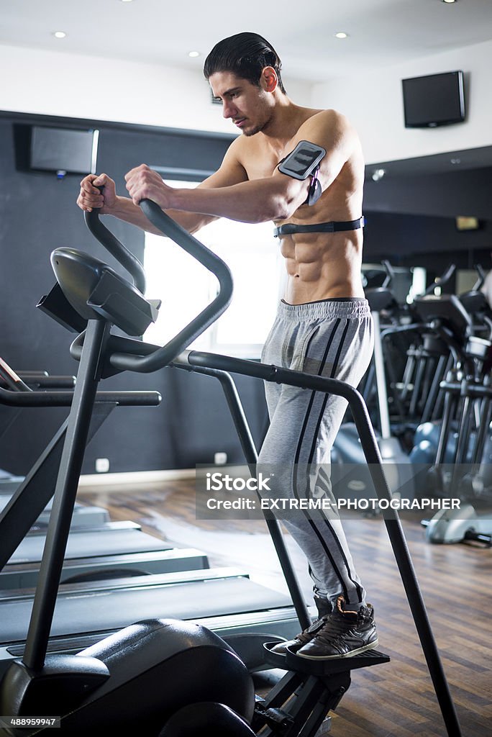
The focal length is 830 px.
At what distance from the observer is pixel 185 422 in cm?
671

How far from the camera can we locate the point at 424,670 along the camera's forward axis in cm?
282

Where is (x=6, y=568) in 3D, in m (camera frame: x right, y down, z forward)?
(-0.97, 0.81, 3.35)

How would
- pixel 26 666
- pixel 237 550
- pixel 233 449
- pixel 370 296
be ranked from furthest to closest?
pixel 233 449 → pixel 370 296 → pixel 237 550 → pixel 26 666

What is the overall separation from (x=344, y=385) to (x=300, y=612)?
85cm

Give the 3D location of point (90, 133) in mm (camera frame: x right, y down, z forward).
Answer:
(-1136, -1713, 6047)

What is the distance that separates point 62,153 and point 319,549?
4.63 metres

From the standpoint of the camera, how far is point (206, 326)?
178cm

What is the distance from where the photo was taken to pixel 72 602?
9.42 ft

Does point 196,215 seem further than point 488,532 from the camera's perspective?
No

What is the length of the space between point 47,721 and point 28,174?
16.3 feet

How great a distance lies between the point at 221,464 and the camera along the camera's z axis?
22.5ft

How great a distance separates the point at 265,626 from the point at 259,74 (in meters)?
1.71

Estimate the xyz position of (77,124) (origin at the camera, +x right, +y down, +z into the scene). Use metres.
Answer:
(-1.21, -1.75, 5.94)

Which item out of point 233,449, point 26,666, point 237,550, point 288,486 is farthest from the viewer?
point 233,449

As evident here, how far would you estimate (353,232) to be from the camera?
7.25 feet

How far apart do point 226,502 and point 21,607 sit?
3269 millimetres

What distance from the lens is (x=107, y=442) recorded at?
252 inches

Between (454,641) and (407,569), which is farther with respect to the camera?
(454,641)

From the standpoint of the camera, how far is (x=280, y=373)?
188 centimetres

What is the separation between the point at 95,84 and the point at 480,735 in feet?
16.5

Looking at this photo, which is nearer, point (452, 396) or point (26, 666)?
point (26, 666)

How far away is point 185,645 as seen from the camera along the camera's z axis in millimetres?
1890
